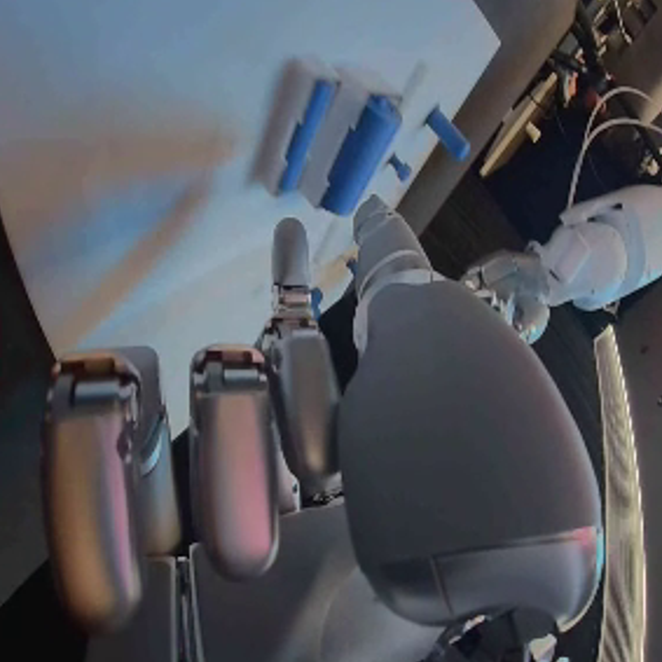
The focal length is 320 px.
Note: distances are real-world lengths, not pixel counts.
Determine the distance from point (614, 422) to point (225, 192). Use a full sentence. The direct distance between point (614, 422) and point (225, 192) works out to 293.6 cm.
What is the distance between point (607, 426) and point (171, 85), measured point to point? Use a full sentence. Taking depth into account, point (607, 426) and point (171, 85) are 296.5 cm apart.
What's the distance to point (607, 426) from the camera position? Tell me briefly. Point (607, 426) appears at a camera distance of 188.6 cm.
depth from camera for point (225, 192)
Use a full sentence. From where the picture was taken, point (225, 192) is about 13.6 cm away.
How far does the camera sit from point (363, 108)? Tell me briefly. The picture puts point (363, 108) at a depth of 13.5 cm.
Going by depth from the camera, is point (614, 422) the nearer one relative to point (174, 125)? Answer yes or no. no
In this image, is point (139, 286) over 7 cm away from the camera? Answer yes or no. yes
Length of the straight line joining point (139, 286) and point (174, 125)? Tell me briefly. The distance of point (139, 286) from point (174, 125) is about 6.7 cm.
